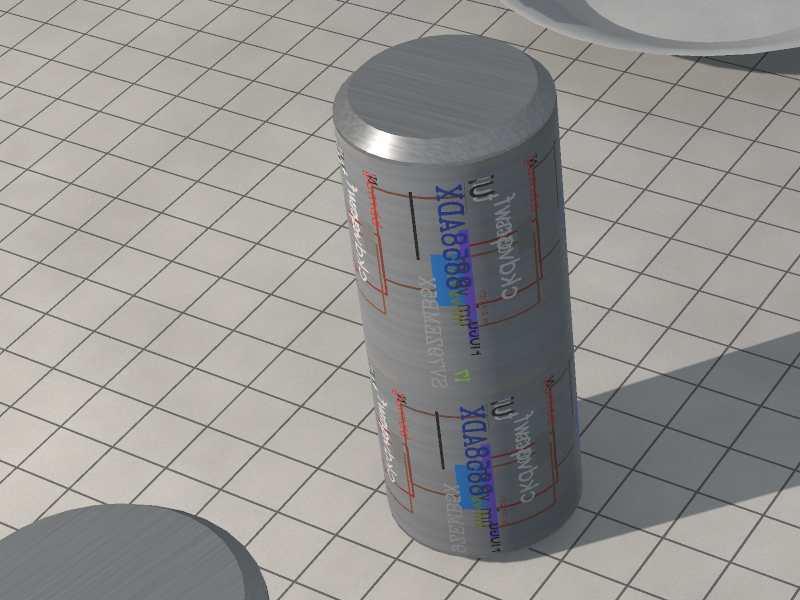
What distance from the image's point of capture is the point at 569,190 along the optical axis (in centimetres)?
70.1

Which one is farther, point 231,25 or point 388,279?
point 231,25

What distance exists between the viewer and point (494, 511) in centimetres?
55.9

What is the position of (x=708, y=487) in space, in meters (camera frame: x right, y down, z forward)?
(0.083, 0.051, 0.587)

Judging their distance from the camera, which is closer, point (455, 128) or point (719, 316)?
point (455, 128)

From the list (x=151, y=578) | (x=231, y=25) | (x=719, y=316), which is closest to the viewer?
(x=151, y=578)

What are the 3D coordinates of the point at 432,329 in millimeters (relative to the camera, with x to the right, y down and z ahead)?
(8, 7, 523)

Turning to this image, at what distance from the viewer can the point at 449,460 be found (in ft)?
1.800

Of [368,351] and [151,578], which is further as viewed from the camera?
[368,351]

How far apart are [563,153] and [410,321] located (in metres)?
0.208

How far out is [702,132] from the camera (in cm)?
71.9

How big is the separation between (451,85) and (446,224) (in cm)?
3.4

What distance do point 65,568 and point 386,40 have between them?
1.328 feet

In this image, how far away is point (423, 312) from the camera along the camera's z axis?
52.0 centimetres

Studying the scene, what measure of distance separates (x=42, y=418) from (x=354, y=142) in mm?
181

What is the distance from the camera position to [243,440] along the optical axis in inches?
24.46

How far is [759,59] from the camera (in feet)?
2.463

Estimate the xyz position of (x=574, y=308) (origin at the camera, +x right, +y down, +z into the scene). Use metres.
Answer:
(0.053, 0.003, 0.653)

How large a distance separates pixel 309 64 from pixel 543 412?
0.874 ft

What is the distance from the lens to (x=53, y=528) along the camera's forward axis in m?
0.421

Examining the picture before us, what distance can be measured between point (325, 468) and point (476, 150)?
14.7 cm

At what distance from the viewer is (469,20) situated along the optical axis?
79.1cm

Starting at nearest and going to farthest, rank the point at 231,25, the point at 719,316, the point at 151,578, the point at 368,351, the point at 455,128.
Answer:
the point at 151,578 < the point at 455,128 < the point at 368,351 < the point at 719,316 < the point at 231,25
